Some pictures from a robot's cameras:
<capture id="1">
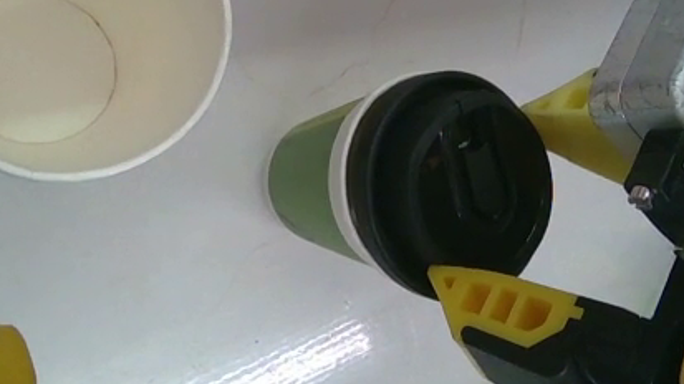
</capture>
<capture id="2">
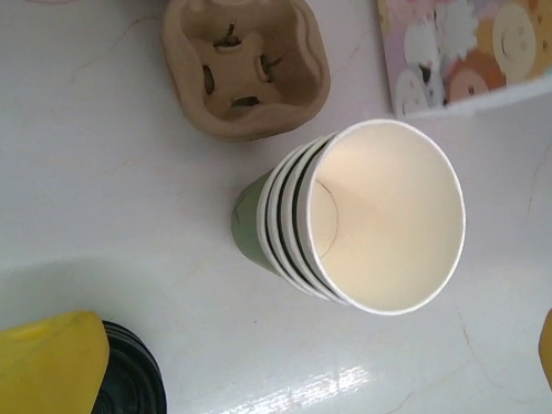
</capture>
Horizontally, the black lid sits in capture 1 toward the right.
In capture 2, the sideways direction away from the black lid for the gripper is right.
